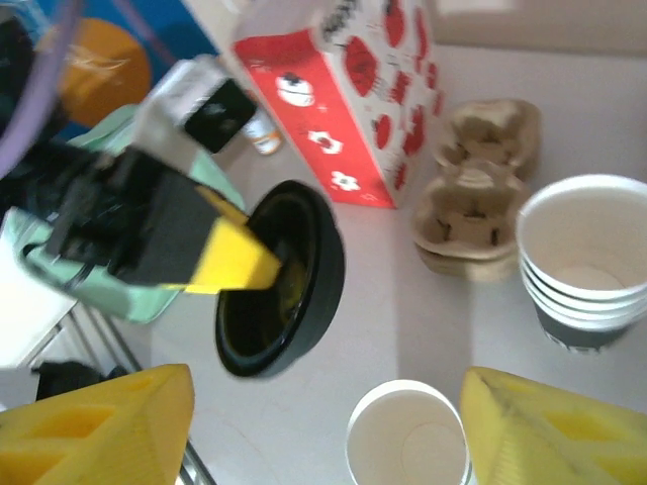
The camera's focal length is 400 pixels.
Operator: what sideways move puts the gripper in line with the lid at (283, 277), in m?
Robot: 0.021 to the left
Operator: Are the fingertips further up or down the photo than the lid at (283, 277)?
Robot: down
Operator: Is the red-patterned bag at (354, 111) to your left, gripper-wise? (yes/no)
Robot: no
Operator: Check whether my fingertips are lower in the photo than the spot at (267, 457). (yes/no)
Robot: no
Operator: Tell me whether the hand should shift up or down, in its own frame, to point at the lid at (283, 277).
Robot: down
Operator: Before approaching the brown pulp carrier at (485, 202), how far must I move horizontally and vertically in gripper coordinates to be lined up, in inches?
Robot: 6.5 to the right, 3.0 down
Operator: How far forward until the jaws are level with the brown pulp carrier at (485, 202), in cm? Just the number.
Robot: 31.8
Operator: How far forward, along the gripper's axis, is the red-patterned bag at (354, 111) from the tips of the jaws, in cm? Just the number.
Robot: 35.2
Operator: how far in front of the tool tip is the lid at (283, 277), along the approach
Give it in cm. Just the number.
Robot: 9.7
